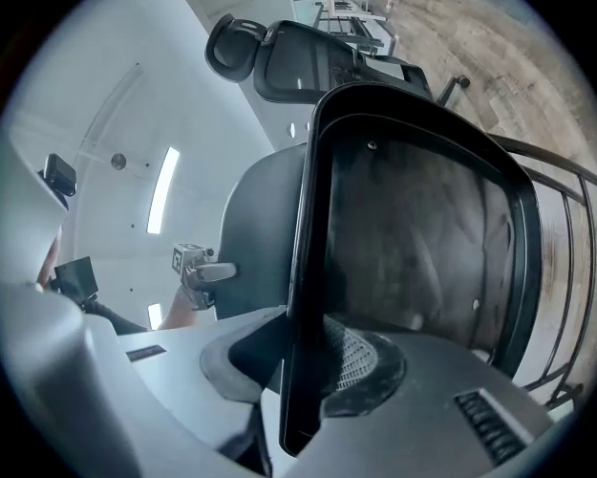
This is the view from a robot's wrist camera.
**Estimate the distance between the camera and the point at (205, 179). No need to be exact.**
~9 feet

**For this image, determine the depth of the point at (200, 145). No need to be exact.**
~8 feet

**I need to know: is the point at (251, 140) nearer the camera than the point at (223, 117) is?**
no

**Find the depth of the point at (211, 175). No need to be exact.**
~9 feet

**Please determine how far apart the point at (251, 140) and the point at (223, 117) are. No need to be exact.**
~3 feet

